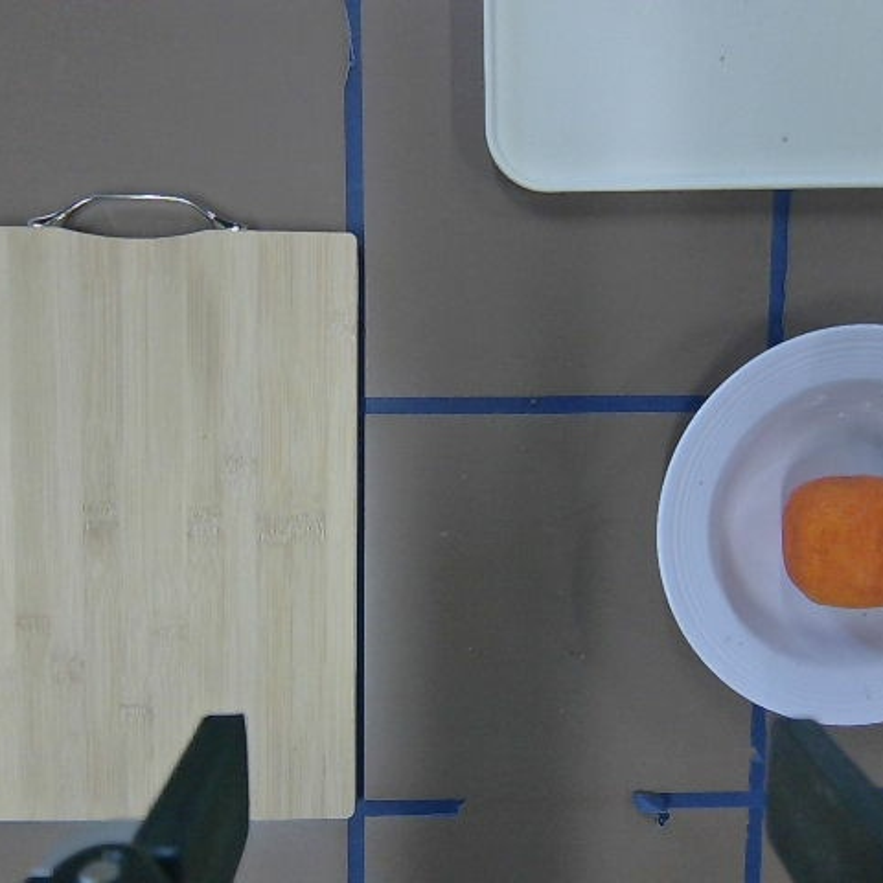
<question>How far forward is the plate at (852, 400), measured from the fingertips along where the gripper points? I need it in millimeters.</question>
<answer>The plate at (852, 400): 320 mm.</answer>
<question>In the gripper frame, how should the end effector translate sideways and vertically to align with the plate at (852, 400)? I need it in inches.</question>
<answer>Move 8.6 in right and 1.8 in up.</answer>
